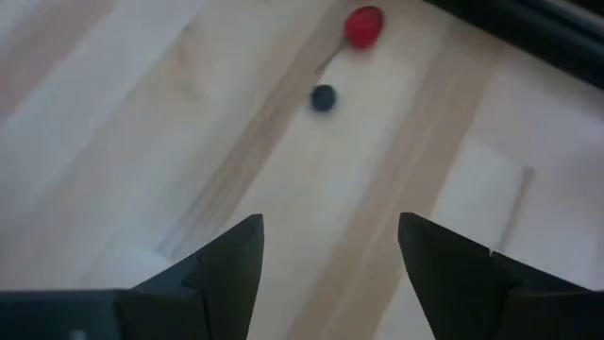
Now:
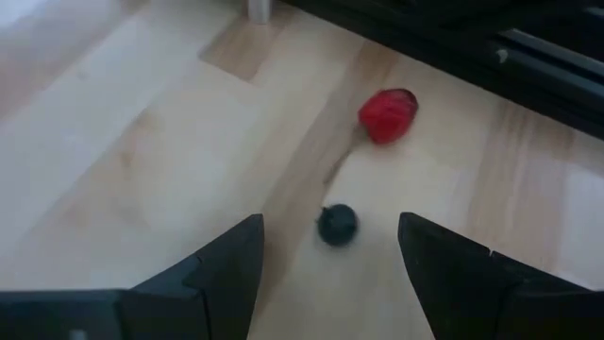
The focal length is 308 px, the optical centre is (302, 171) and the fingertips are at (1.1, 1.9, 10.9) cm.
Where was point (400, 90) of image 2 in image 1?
[372, 6]
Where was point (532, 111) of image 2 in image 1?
[476, 27]
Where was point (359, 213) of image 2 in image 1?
[339, 90]
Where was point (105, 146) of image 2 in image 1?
[168, 45]
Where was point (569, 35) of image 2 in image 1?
out of view
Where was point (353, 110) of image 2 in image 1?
[340, 22]
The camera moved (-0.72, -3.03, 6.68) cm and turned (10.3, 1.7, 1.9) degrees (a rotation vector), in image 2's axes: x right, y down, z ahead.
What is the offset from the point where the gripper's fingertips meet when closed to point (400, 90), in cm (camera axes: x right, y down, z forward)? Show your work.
In image 1: (372, 6)
Lens distortion: small
Without the rotation = (372, 6) rotated by (-10.3, -1.7, -1.9) degrees = (353, 71)
Parallax in x = 353 - 400 = -47 px
Pixels from centre = 353 - 302 = 51 px
Depth = (focal length * move right - pixels from centre * move ahead) / parallax = (308 * (-0.72) - 51 * 6.68) / (-47) = (-221.76 - 340.68) / (-47) = -562.44 / (-47) = 12.0 cm
Right of the camera = (x - centre x) * depth / focal length = (400 - 302) * 12.0 / 308 = 3.8 cm
Down from the camera = (y - centre y) * depth / focal length = (90 - 171) * 12.0 / 308 = -3.2 cm
From the fingertips = (right, down, depth) - fingertips = (3.8, -3.2, 12.0) - (1.1, 1.9, 10.9) = (2.7, -5.1, 1.1) cm
Would closing now pinch that exact spot? no
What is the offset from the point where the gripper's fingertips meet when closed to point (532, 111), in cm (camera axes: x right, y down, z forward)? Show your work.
In image 1: (476, 27)
Lens distortion: small
Without the rotation = (476, 27) rotated by (-10.3, -1.7, -1.9) degrees = (450, 87)
Parallax in x = 450 - 532 = -82 px
Pixels from centre = 450 - 302 = 148 px
Depth = (focal length * move right - pixels from centre * move ahead) / parallax = (308 * (-0.72) - 148 * 6.68) / (-82) = (-221.76 - 988.64) / (-82) = -1210.4 / (-82) = 14.8 cm
Right of the camera = (x - centre x) * depth / focal length = (532 - 302) * 14.8 / 308 = 11.1 cm
Down from the camera = (y - centre y) * depth / focal length = (111 - 171) * 14.8 / 308 = -2.9 cm
From the fingertips = (right, down, depth) - fingertips = (11.1, -2.9, 14.8) - (1.1, 1.9, 10.9) = (10.0, -4.8, 3.9) cm
Would closing now pinch that exact spot? no
